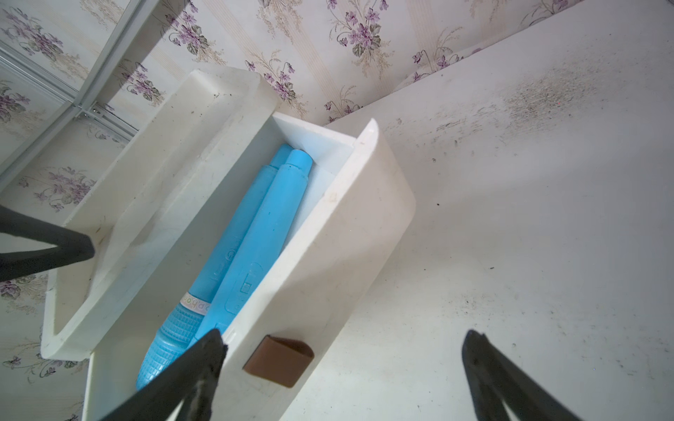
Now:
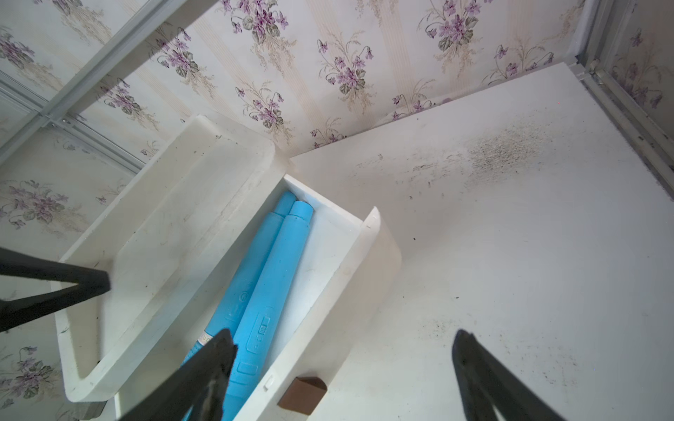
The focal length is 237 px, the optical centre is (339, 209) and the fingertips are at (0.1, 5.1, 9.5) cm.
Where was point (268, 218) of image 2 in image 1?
[262, 171]
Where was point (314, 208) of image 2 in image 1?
[314, 160]
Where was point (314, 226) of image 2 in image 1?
[314, 179]
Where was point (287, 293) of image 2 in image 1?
[279, 250]
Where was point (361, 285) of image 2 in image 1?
[353, 222]
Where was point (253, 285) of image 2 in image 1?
[240, 241]
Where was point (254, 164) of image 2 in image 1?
[239, 102]
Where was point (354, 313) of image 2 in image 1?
[347, 262]
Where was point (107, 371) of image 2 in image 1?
[76, 326]
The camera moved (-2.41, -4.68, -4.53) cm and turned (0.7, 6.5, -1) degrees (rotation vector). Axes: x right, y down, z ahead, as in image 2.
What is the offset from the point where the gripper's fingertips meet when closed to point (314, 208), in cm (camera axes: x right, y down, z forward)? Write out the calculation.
In image 1: (314, 160)
Lens distortion: small
Without the rotation = (314, 160) rotated by (-0.7, -6.5, 1) degrees = (287, 161)
Parallax in y = 161 − 208 = -47 px
Pixels from centre = 161 − 209 = -48 px
Depth = (focal length × move down − pixels from centre × move ahead) ÷ parallax = (237 × (-4.68) − (-48) × (-4.53)) ÷ (-47) = (-1109.16 − 217.44) ÷ (-47) = -1326.6 ÷ (-47) = 28.2 cm
Right of the camera = (x − centre x) × depth ÷ focal length = (314 − 339) × 28.2 ÷ 237 = -3.0 cm
Down from the camera = (y − centre y) × depth ÷ focal length = (208 − 209) × 28.2 ÷ 237 = -0.1 cm
From the fingertips = (right, down, depth) − fingertips = (-3.0, -0.1, 28.2) − (0.1, 5.1, 9.5) = (-3.1, -5.2, 18.7) cm
Between the fingers? no
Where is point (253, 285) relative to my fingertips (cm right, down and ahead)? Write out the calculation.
In image 1: (240, 241)
Lens distortion: small
Without the rotation = (240, 241) rotated by (-0.7, -6.5, 1) degrees = (206, 244)
Parallax in x = 206 − 253 = -47 px
Pixels from centre = 206 − 339 = -133 px
Depth = (focal length × move right − pixels from centre × move ahead) ÷ parallax = (237 × (-2.41) − (-133) × (-4.53)) ÷ (-47) = (-571.17 − 602.49) ÷ (-47) = -1173.66 ÷ (-47) = 25.0 cm
Right of the camera ≈ -9.1 cm
Down from the camera ≈ 7.5 cm
From the fingertips = (right, down, depth) − fingertips = (-9.1, 7.5, 25.0) − (0.1, 5.1, 9.5) = (-9.2, 2.4, 15.5) cm
Between the fingers? no
